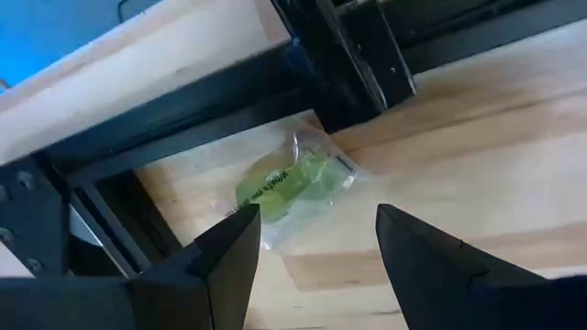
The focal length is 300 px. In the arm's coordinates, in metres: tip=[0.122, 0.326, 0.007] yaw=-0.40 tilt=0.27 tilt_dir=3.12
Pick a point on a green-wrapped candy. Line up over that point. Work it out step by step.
Green-wrapped candy: at (293, 183)
Where the gripper would land: (328, 201)
Error right in the image ≈ -0.014 m
Error up in the image ≈ 0.008 m
Image right, in the arm's axes = (cos(yaw), sin(yaw)) = (cos(-0.40), sin(-0.40)) = (0.921, -0.389)
Image up, in the arm's axes = (-sin(yaw), cos(yaw)) = (0.389, 0.921)
Move = error right * image right + error up * image up = -0.014 * (0.921, -0.389) + 0.008 * (0.389, 0.921) = (-0.010, 0.013) m
New position = tip + move = (0.122, 0.326) + (-0.010, 0.013) = (0.112, 0.339) m
Distance to move = sqrt((-0.010)^2 + 0.013^2) = 0.016 m
Lined up to begin with (within 0.02 m)? 0.016 < 0.02, so yes
